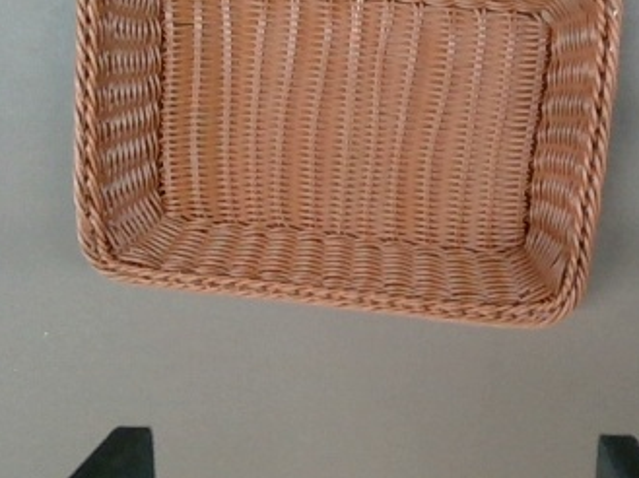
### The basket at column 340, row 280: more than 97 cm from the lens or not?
No.

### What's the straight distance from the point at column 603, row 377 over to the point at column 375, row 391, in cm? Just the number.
17.6

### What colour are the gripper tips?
They are a very dark, nearly black colour.

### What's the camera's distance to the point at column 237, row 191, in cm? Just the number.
56.6

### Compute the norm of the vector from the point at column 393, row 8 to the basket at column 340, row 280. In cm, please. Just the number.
19.2

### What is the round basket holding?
The basket is rectangular rather than round, and there is nothing in it.

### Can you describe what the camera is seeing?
An empty rectangular woven container rests on a plain grey surface, with its top edge cut off by the frame. Two dark gripper tips poke in at the bottom of the view, one towards the left and one at the right.

